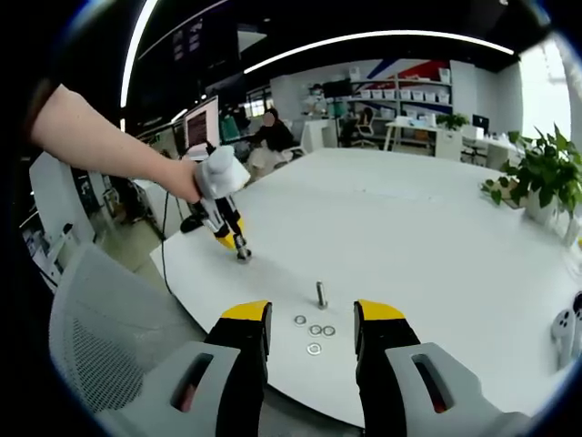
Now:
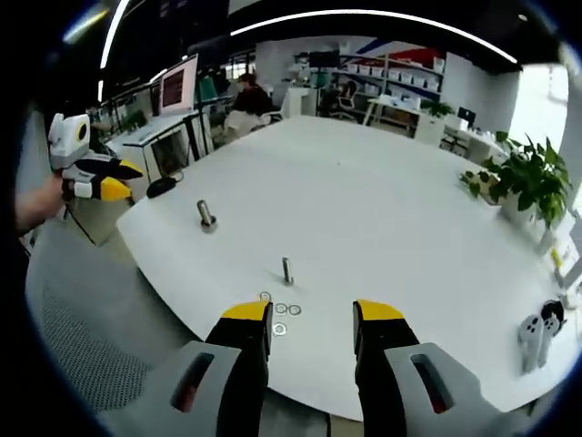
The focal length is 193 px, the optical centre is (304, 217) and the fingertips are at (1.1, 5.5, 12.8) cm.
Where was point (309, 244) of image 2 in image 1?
[341, 268]
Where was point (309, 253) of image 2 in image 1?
[340, 274]
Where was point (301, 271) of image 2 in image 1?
[334, 294]
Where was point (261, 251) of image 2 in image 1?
[295, 278]
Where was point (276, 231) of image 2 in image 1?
[309, 259]
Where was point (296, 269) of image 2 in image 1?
[329, 292]
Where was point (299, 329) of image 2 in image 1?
[333, 348]
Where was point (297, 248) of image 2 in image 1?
[329, 270]
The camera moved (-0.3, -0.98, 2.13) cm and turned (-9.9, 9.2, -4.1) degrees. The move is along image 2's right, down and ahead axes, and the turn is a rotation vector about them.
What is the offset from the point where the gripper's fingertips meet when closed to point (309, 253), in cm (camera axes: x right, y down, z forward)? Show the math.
Match in image 1: (340, 274)
Lens distortion: too large to triangulate
Depth ≈ 33.6 cm
Right of the camera ≈ 0.8 cm
Down from the camera ≈ 6.4 cm
Offset = (right, down, depth) - fingertips = (0.8, 6.4, 33.6) - (1.1, 5.5, 12.8) = (-0.3, 0.9, 20.8) cm
Between the fingers? no
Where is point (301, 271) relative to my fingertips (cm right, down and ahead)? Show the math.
Match in image 1: (334, 294)
Lens distortion: too large to triangulate
Depth ≈ 30.7 cm
Right of the camera ≈ -0.6 cm
Down from the camera ≈ 8.9 cm
Offset = (right, down, depth) - fingertips = (-0.6, 8.9, 30.7) - (1.1, 5.5, 12.8) = (-1.7, 3.4, 17.9) cm
Between the fingers? no
